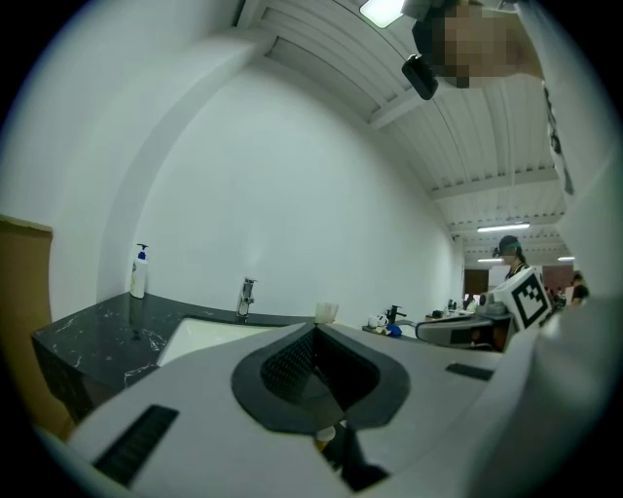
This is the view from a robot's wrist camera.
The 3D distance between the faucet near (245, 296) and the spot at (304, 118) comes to 121 centimetres.
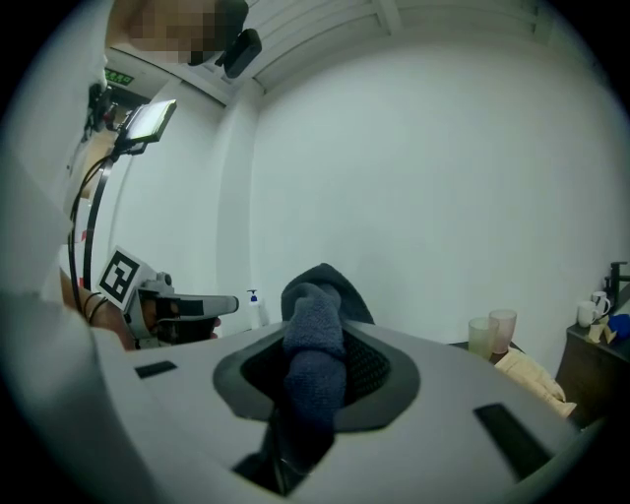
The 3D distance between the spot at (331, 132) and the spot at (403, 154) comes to 37 centimetres.
